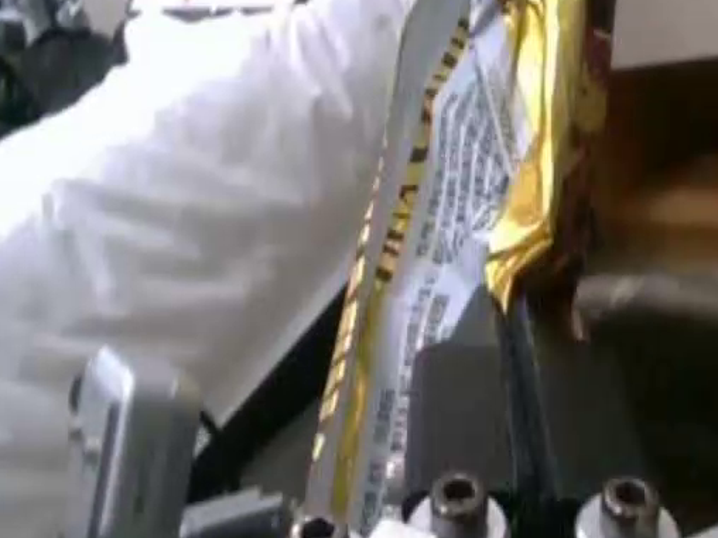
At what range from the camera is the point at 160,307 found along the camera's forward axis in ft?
2.573

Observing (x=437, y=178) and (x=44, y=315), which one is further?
(x=44, y=315)

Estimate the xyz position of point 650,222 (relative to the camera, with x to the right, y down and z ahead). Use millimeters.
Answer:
(519, -63, 1180)

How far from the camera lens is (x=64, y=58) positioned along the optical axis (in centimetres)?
160.6

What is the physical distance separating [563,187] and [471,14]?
39 mm

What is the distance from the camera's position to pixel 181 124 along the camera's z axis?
2.762ft

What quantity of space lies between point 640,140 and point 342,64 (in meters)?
0.691

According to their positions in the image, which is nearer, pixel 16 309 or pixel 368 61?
pixel 16 309

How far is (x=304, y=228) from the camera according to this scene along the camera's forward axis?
2.834ft

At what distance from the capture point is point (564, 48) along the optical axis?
0.139m

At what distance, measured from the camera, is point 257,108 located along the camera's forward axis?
33.90 inches

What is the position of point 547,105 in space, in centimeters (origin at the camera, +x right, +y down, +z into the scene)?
(3.8, -2.5, 13.8)

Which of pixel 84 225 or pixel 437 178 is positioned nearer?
pixel 437 178

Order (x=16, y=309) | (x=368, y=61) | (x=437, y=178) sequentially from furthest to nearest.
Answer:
(x=368, y=61)
(x=16, y=309)
(x=437, y=178)

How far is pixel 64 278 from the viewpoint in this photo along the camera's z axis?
2.486ft

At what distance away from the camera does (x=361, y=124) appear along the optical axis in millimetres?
899

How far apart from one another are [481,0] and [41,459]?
68.0cm

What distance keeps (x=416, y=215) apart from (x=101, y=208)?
70.2cm

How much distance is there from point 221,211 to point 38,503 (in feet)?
0.978

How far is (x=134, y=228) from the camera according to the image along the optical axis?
2.604 feet

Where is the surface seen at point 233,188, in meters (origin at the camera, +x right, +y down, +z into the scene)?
(-0.143, -0.069, 0.836)

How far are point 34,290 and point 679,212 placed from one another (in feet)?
3.193

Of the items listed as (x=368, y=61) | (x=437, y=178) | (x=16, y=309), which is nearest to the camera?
(x=437, y=178)
